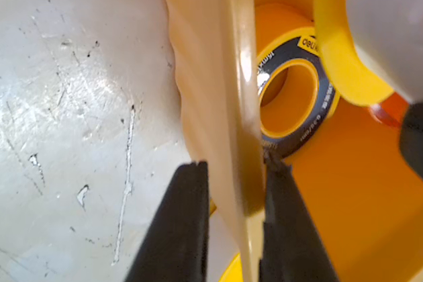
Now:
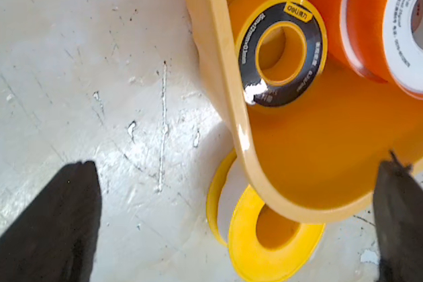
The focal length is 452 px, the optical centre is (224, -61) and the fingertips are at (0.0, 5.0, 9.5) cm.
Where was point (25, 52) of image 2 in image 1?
out of view
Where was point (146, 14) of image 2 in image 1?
[110, 47]
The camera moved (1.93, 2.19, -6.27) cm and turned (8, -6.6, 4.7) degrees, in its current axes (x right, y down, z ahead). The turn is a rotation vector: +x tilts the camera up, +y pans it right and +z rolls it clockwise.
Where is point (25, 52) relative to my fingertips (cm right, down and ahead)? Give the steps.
Match in image 1: out of view, so can't triangulate
Depth: about 17.9 cm
Right of the camera: about -7.9 cm
Down from the camera: about 4.2 cm
From the fingertips = (right, down, depth) - fingertips = (-7.9, 4.2, 17.9) - (0.0, 5.0, 9.5) = (-7.9, -0.8, 8.4) cm
Is that point where the fingertips would close? no
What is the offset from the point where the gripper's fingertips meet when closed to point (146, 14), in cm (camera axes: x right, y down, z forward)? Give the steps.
Match in image 1: (110, 47)
Lens distortion: small
Without the rotation = (110, 47) rotated by (-8, 6.6, -4.7) degrees = (172, 121)
Shift in y = 121 - 14 = 107 px
Pixels from centre = 121 - (-61) = 182 px
Depth = (focal length * move down - pixels from centre * move ahead) / shift = (452 * 2.19 - 182 * (-6.27)) / 107 = (989.88 - (-1141.14)) / 107 = 2131.02 / 107 = 19.9 cm
Right of the camera: about -3.5 cm
Down from the camera: about 3.1 cm
From the fingertips = (right, down, depth) - fingertips = (-3.5, 3.1, 19.9) - (0.0, 5.0, 9.5) = (-3.5, -1.9, 10.4) cm
Is that point where the fingertips would close? no
